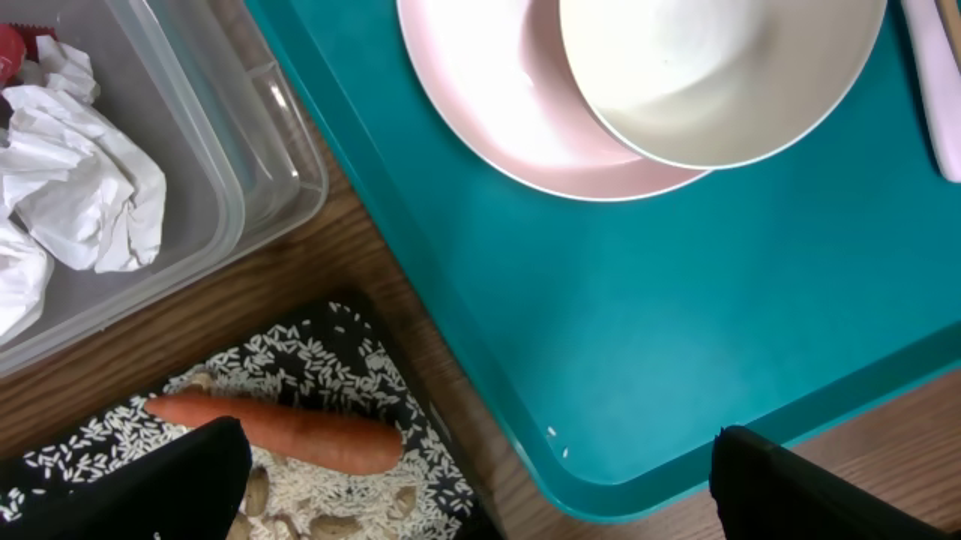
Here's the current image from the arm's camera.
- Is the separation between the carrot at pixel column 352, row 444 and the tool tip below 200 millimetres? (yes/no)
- Yes.
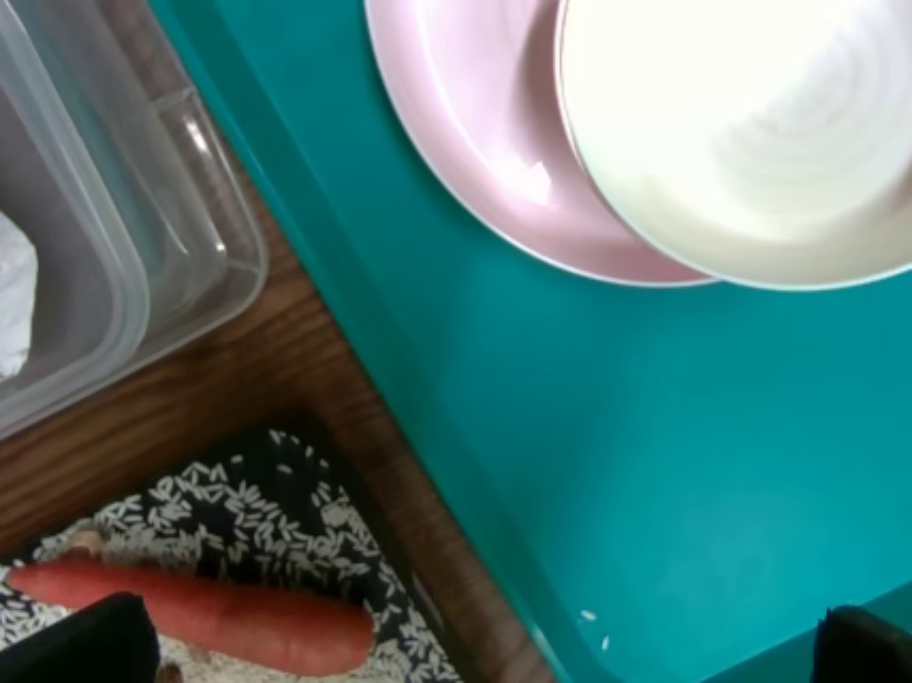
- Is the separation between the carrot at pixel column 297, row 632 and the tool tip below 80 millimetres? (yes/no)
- No.
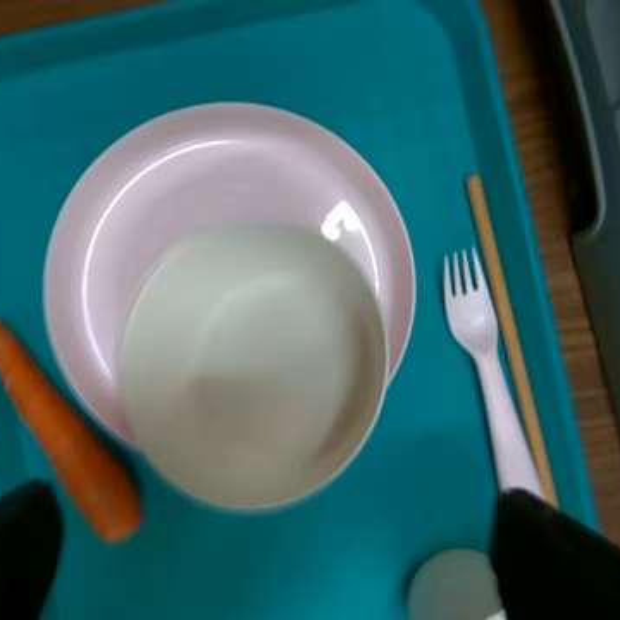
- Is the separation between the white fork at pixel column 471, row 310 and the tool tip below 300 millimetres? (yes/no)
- Yes.
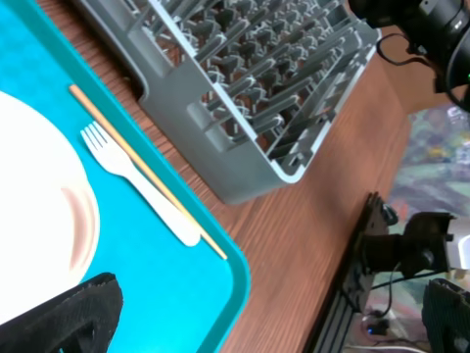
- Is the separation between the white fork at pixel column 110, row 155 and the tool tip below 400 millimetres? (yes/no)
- Yes.
